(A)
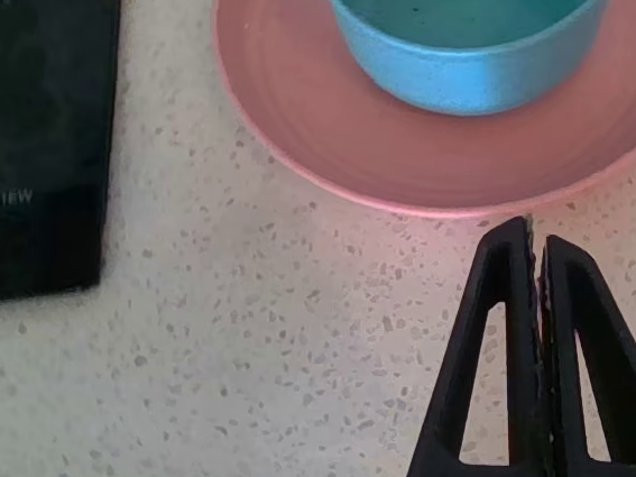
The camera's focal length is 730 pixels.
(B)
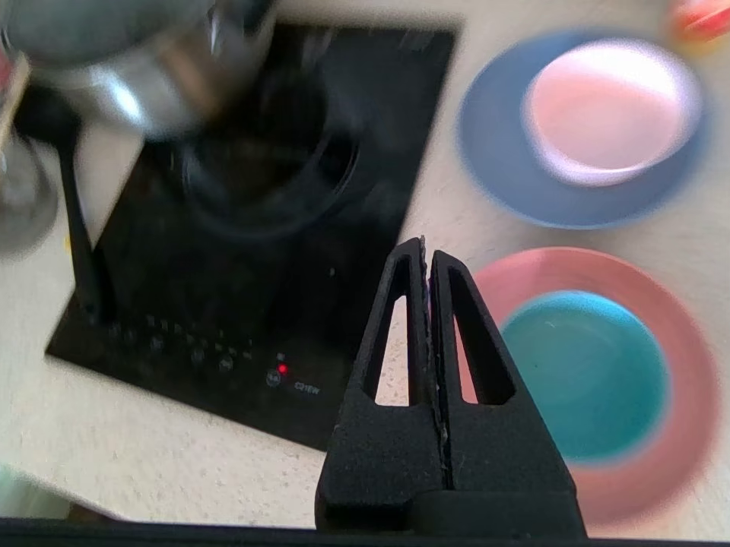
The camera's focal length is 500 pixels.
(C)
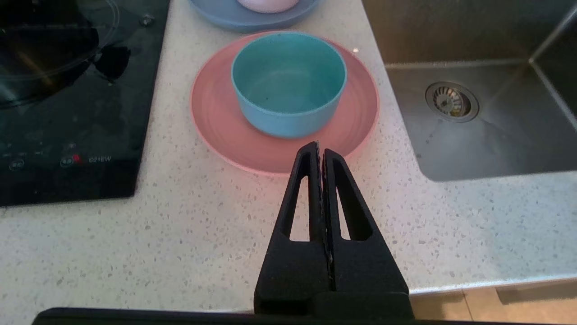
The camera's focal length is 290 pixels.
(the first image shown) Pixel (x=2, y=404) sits 28.5 cm from the camera.
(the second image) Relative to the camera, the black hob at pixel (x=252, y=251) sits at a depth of 45.6 cm.
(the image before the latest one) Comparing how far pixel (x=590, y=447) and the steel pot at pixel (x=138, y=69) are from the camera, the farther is the steel pot at pixel (x=138, y=69).
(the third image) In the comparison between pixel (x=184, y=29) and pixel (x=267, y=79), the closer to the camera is pixel (x=267, y=79).
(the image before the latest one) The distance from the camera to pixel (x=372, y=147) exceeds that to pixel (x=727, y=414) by 12.8 cm.
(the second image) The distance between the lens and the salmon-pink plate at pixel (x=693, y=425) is 31.7 cm.
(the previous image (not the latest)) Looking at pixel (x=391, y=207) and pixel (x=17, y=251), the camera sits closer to pixel (x=391, y=207).
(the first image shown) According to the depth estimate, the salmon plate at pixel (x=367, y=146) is 27.5 cm from the camera.
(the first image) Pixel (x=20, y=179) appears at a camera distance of 32.0 cm.
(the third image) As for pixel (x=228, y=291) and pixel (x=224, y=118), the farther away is pixel (x=224, y=118).
